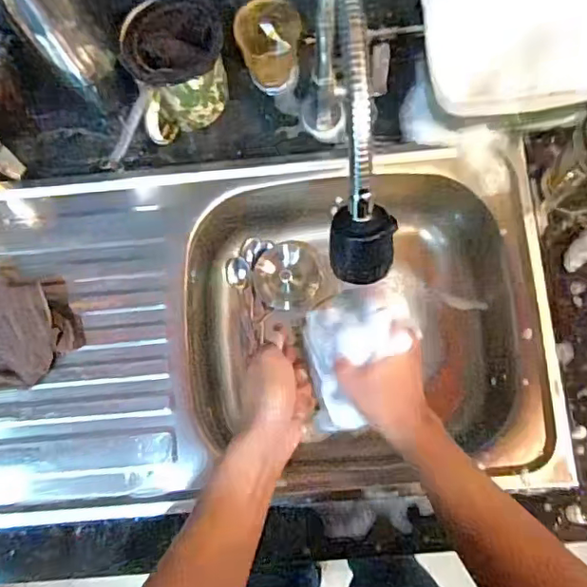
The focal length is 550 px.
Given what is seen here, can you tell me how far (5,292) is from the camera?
23.58 inches

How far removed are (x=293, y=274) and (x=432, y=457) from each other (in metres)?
0.350

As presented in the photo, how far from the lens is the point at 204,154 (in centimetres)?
70.7

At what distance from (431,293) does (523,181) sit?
179 mm

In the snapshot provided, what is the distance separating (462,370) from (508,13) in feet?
1.315

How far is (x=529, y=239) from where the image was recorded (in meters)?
0.631

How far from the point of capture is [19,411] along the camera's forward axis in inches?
23.93

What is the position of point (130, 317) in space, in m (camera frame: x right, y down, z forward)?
(-0.191, 0.030, 0.645)

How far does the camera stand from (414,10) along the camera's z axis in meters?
0.655

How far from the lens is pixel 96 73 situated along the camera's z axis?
639 mm

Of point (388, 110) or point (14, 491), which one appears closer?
point (14, 491)

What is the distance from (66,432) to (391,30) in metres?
0.608

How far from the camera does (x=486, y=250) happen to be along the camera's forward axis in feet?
2.315

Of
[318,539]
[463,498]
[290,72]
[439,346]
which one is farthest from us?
[439,346]

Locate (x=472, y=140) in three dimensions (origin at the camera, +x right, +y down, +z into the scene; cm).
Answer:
(20.4, -17.3, 65.8)

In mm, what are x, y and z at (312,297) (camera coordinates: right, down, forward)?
(25, 8, 750)

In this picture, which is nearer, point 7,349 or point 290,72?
point 7,349

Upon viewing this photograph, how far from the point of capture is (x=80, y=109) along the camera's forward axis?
692 millimetres

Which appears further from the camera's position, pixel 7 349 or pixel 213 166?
pixel 213 166

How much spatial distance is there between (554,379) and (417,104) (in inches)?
13.75

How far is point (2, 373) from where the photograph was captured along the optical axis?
23.89 inches

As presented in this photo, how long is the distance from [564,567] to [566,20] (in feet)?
1.699

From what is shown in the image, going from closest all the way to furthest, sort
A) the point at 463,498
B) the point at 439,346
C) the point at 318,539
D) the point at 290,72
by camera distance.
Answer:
the point at 463,498, the point at 318,539, the point at 290,72, the point at 439,346
